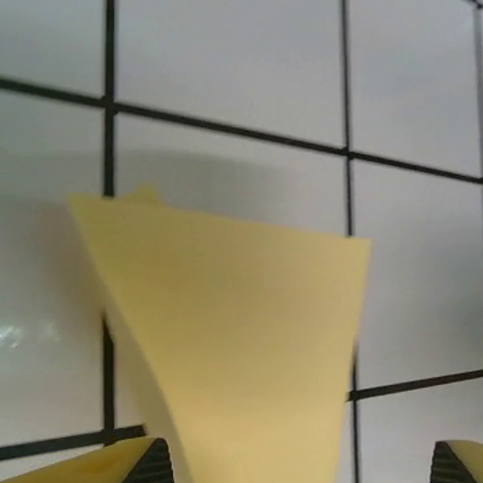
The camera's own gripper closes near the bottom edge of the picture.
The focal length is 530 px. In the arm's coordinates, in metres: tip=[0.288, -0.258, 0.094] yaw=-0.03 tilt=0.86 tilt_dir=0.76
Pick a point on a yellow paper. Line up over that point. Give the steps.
Yellow paper: pixel (238, 313)
Going straight down, the gripper lands at: (157, 417)
Offset right in the picture ≈ 0.018 m
Offset up in the picture ≈ 0.028 m
Picture right, in the arm's axes = (cos(yaw), sin(yaw)) = (cos(-0.03), sin(-0.03)) = (1.000, -0.030)
Picture up, in the arm's axes = (-sin(yaw), cos(yaw)) = (0.030, 1.000)
Move = offset right * picture right + offset up * picture up = 0.018 * (1.000, -0.030) + 0.028 * (0.030, 1.000) = (0.019, 0.027) m
New position = tip + move = (0.288, -0.258) + (0.019, 0.027) = (0.307, -0.231) m
Length of the move = sqrt(0.019^2 + 0.027^2) = 0.033 m
Already lined up (within 0.02 m)? 0.033 >= 0.02, so no
